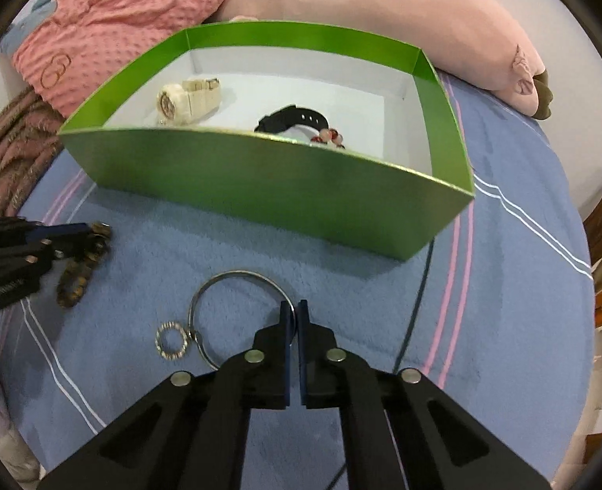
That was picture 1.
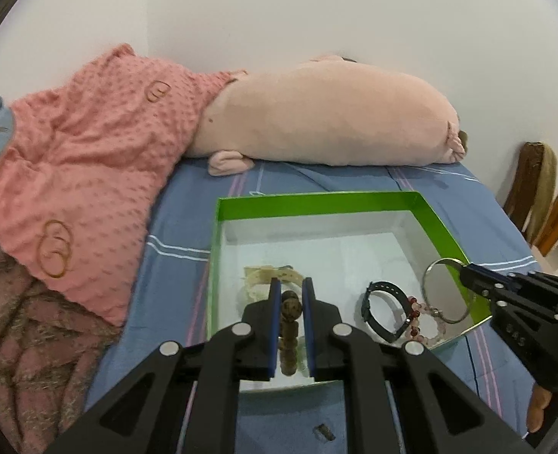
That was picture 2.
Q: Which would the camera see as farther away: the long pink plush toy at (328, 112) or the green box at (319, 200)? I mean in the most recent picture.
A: The long pink plush toy.
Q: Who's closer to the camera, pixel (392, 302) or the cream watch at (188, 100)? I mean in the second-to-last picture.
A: Pixel (392, 302).
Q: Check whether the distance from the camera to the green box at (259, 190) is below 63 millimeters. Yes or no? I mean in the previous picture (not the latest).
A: No.
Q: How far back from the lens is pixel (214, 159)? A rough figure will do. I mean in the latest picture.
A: About 401 millimeters.
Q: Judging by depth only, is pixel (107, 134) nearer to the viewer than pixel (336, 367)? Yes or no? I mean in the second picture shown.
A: No.
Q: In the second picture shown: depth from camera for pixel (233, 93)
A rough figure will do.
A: About 417 millimeters.
